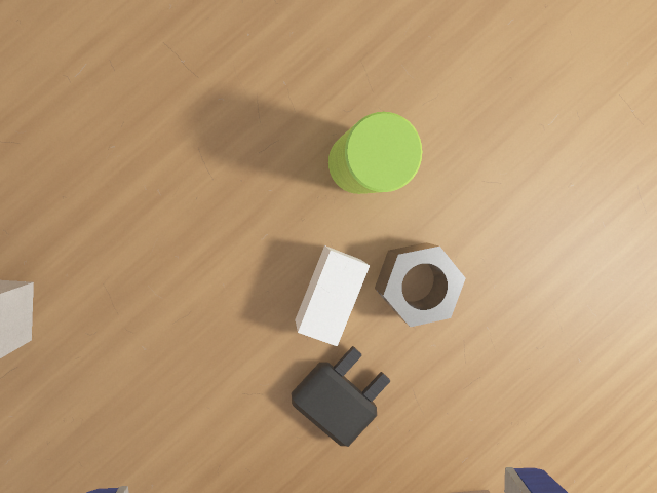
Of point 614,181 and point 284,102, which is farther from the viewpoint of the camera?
point 614,181

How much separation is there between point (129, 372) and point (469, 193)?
0.207m

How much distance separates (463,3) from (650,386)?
253mm

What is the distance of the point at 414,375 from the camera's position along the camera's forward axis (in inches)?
10.24

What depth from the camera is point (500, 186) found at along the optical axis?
10.06 inches

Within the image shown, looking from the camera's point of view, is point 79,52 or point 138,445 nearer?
point 79,52

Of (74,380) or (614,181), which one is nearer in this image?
(74,380)

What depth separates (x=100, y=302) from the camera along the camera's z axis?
234mm

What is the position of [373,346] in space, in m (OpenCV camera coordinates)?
(0.025, 0.056, 0.255)

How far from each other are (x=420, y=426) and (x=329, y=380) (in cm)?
6.7

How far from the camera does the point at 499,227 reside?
25.8 centimetres

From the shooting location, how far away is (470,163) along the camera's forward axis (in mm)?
252

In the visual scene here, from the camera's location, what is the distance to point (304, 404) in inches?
9.41

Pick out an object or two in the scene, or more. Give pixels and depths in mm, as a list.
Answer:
- plug (338, 399): 241 mm
- nut (438, 293): 245 mm
- block (331, 296): 225 mm
- cylinder (376, 154): 188 mm

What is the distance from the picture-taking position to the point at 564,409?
0.275 m

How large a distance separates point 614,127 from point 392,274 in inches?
6.20

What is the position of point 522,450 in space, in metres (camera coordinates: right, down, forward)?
(0.116, 0.122, 0.274)

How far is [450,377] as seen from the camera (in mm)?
263
